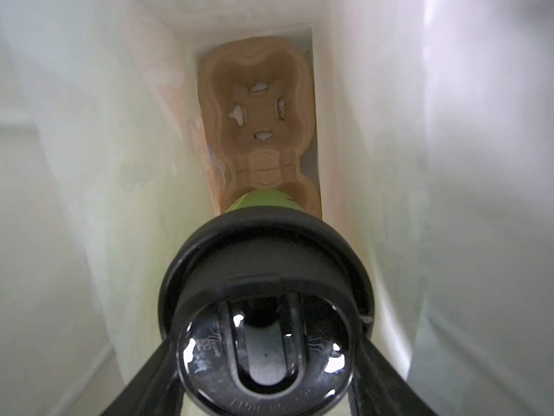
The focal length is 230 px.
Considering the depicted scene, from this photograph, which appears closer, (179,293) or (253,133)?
(179,293)

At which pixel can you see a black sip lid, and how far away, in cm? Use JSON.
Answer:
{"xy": [265, 288], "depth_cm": 6.7}

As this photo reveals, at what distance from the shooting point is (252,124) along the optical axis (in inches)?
9.96

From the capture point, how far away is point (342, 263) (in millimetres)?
87

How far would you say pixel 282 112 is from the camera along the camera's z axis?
249mm

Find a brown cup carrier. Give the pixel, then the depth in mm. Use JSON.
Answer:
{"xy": [258, 107], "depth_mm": 249}

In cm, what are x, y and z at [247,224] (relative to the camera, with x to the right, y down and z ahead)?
(-1.0, 0.5, 8.1)

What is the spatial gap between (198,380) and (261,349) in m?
0.02

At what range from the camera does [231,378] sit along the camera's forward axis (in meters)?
0.08

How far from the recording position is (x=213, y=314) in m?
0.07

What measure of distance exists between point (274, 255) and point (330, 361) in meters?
0.04

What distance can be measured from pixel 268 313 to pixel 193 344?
0.086 feet

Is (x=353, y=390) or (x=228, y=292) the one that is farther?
(x=353, y=390)

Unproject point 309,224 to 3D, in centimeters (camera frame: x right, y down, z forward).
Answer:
(1.1, 0.5, 8.3)

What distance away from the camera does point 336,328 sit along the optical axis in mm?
76

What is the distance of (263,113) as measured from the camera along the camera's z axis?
0.25 meters

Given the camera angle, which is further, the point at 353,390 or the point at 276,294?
the point at 353,390

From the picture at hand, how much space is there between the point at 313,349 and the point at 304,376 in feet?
0.03

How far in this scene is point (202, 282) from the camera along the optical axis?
7.1 centimetres

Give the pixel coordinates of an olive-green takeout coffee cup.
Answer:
(261,201)
